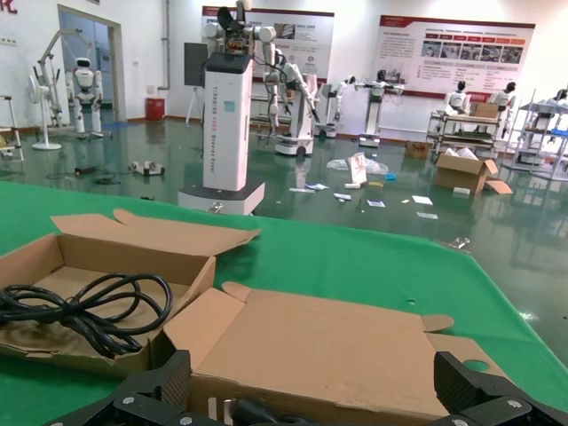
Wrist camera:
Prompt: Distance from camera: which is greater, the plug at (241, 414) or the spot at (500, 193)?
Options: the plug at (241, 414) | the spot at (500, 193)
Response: the spot at (500, 193)

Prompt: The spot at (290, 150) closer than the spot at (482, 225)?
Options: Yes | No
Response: No

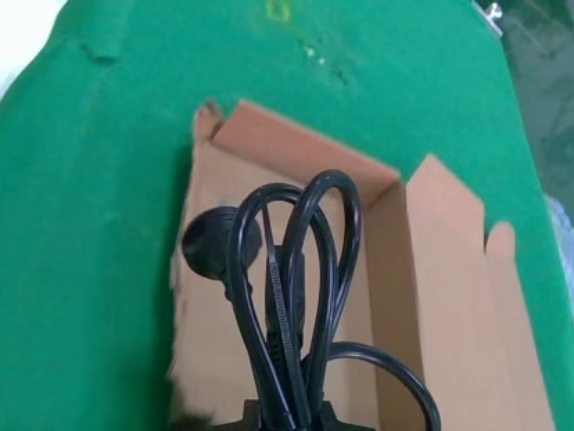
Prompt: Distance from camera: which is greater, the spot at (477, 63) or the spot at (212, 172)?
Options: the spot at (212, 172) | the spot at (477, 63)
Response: the spot at (477, 63)

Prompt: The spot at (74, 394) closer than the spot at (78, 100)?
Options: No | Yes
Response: Yes

